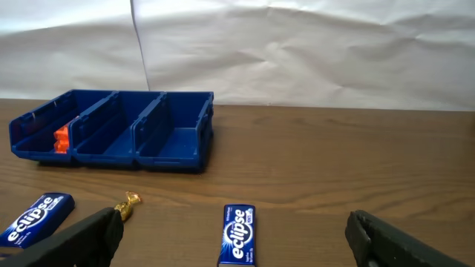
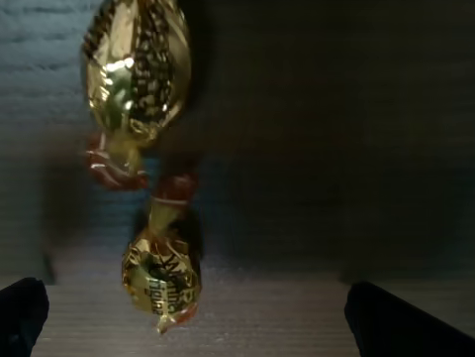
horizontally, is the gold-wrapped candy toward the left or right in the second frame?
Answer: left
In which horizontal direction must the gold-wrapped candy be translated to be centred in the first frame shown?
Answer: right
